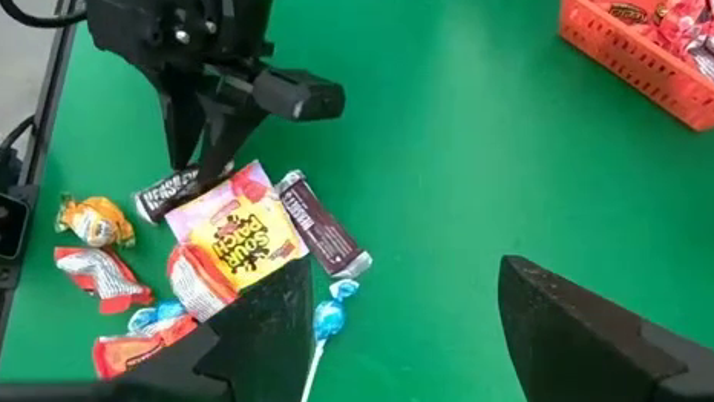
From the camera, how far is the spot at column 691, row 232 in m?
0.334 metres
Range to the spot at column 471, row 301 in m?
0.331 metres
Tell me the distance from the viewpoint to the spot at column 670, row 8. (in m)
0.325 metres
